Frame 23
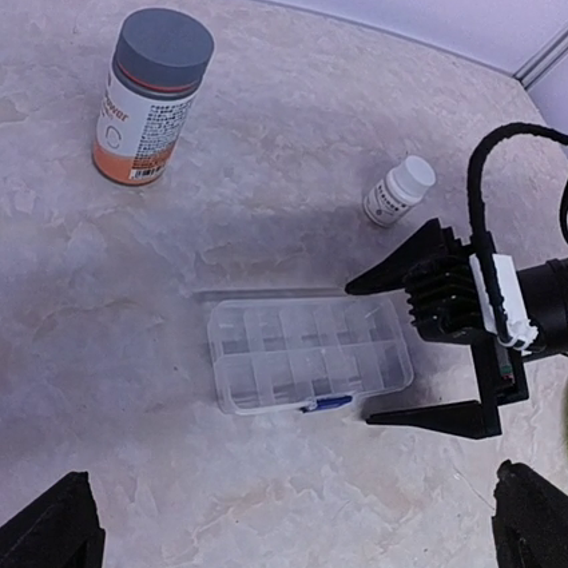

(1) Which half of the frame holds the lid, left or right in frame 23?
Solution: Left
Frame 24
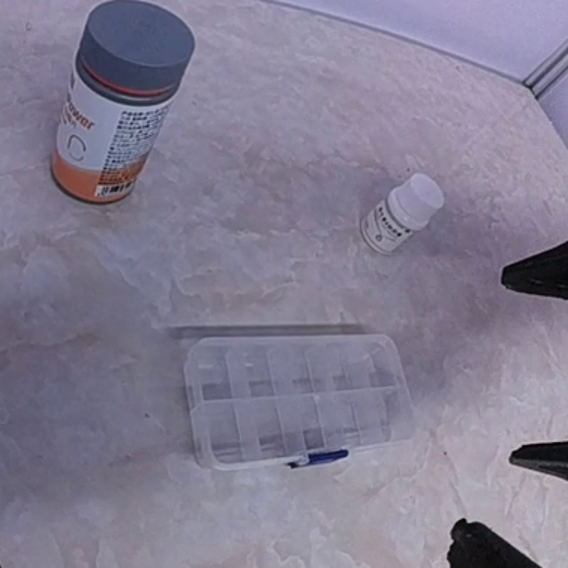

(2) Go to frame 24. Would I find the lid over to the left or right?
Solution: Left
